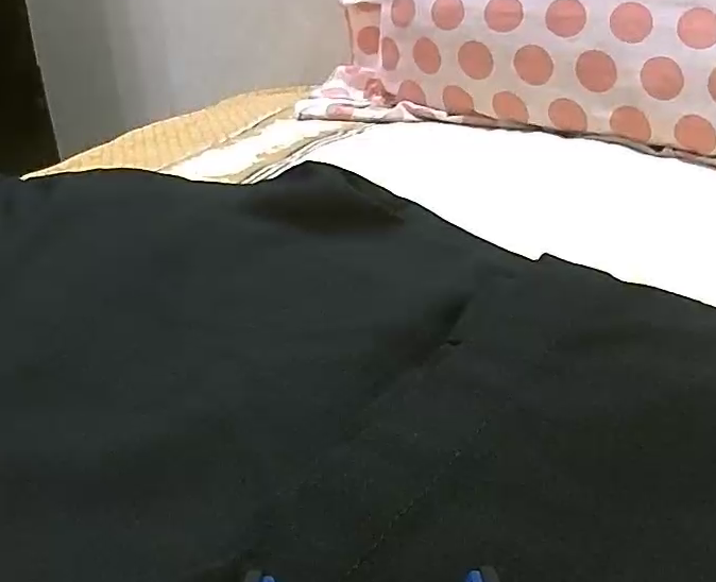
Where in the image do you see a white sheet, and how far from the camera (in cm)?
(x=692, y=215), 29.5 cm
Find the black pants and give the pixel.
(x=585, y=427)
